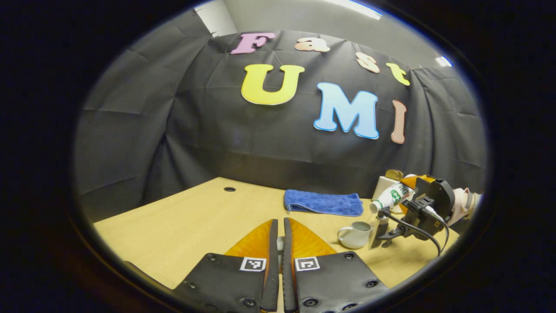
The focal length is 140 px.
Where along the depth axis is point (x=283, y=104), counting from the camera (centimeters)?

It's roughly 69.6 centimeters from the lens.

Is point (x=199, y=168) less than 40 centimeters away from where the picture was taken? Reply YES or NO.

NO

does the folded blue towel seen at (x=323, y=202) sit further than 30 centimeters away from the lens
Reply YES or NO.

YES

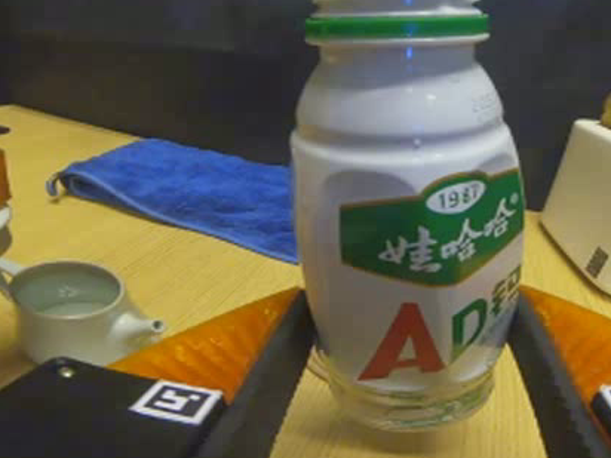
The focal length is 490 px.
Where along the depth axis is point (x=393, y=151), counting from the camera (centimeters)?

It's roughly 9.3 centimeters from the lens.

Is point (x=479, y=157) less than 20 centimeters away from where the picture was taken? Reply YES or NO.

YES

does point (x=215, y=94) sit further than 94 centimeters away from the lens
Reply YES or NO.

NO

